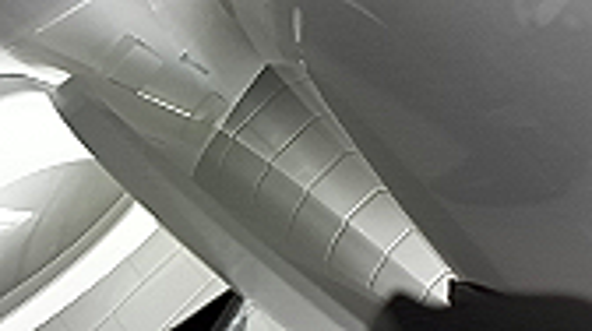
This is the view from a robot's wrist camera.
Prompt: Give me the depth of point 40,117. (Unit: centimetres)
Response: 22.6cm

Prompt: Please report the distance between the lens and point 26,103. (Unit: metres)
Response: 0.212m

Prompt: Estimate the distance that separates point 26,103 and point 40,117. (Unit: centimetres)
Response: 1.6cm

